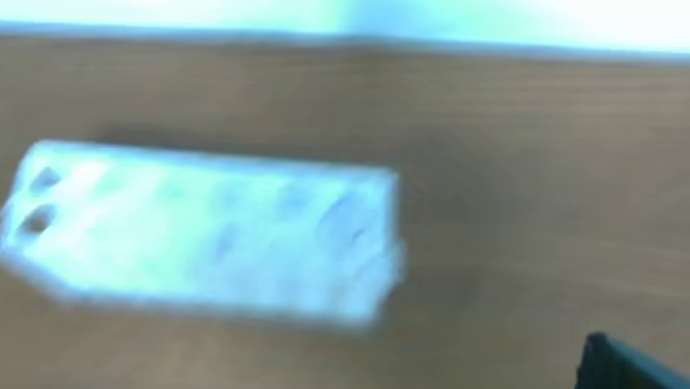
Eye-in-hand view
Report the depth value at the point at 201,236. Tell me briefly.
Looks like 280 millimeters.
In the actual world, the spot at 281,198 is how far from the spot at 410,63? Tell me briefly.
The distance is about 182 millimeters.
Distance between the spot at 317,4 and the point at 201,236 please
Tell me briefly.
roughly 191 millimeters
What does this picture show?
A blurry view of a pale, tag-shaped object with a small hole near its left end, lying on a brown surface, with a bright strip along the top and a dark tip at the lower right.
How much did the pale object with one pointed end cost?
Can't tell from the photo.
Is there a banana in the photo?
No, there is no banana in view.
